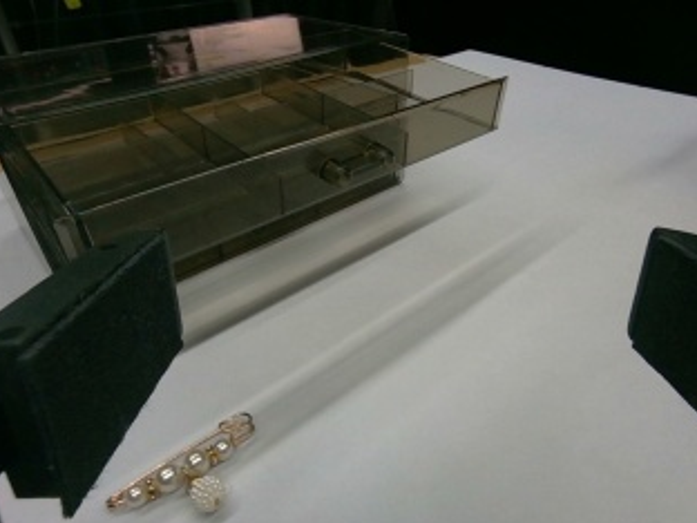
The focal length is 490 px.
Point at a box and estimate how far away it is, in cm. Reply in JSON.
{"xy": [280, 135], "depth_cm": 26.5}
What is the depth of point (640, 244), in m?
0.30
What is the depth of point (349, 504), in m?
0.17
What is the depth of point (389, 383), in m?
0.21
